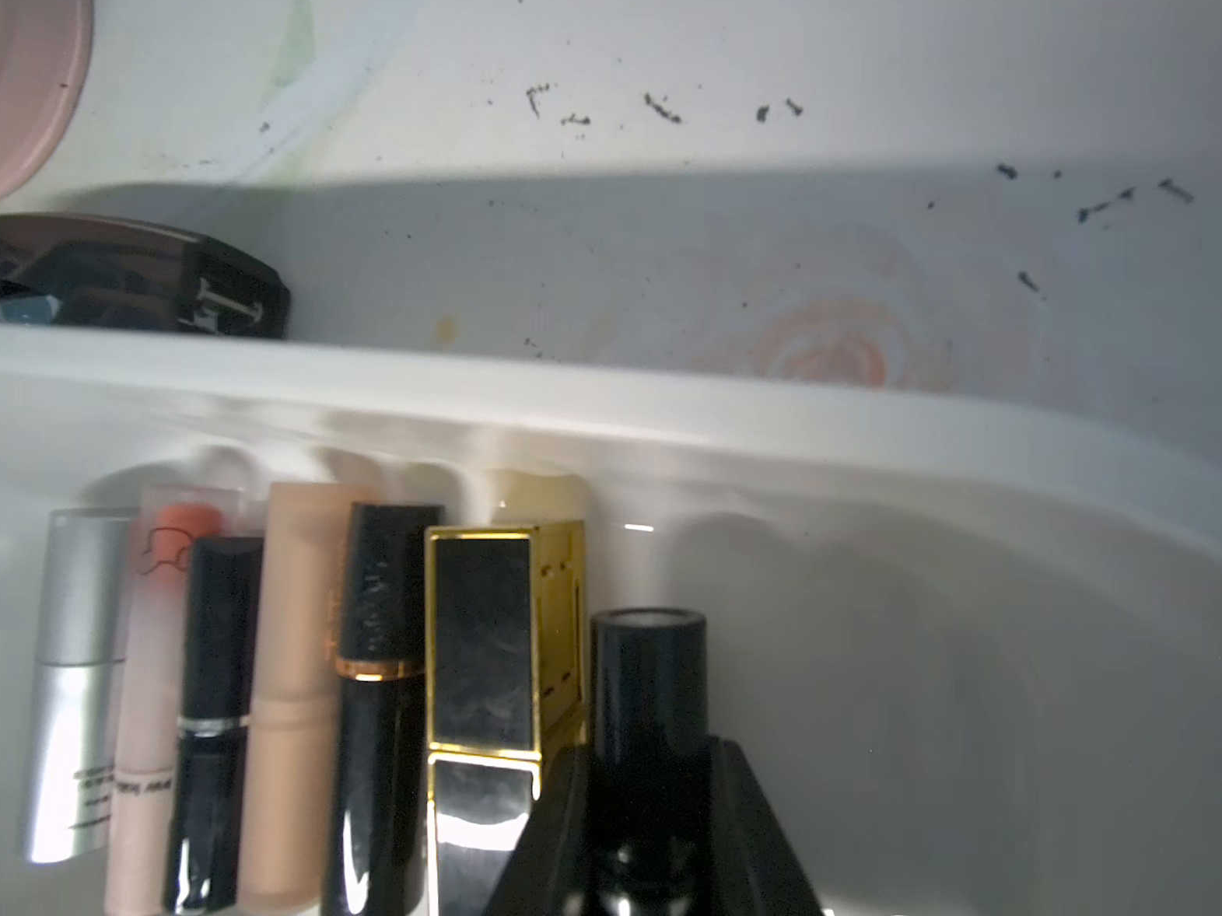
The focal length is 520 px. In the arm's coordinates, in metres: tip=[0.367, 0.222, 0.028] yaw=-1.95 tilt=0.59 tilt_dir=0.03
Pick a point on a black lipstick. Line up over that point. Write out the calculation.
Black lipstick: pixel (648, 671)
Where the gripper would land: (637, 763)
Gap right in the image ≈ 0.007 m
Gap up in the image ≈ 0.021 m
Image right, in the arm's axes = (cos(yaw), sin(yaw)) = (cos(-1.95), sin(-1.95)) = (-0.370, -0.929)
Image up, in the arm's axes = (-sin(yaw), cos(yaw)) = (0.929, -0.370)
Move = gap right * image right + gap up * image up = 0.007 * (-0.370, -0.929) + 0.021 * (0.929, -0.370) = (0.017, -0.014) m
Target = tip + move = (0.367, 0.222) + (0.017, -0.014) = (0.384, 0.208) m
Distance to move = sqrt(0.017^2 + (-0.014)^2) = 0.022 m
Already lined up (within 0.02 m)? 0.022 >= 0.02, so no
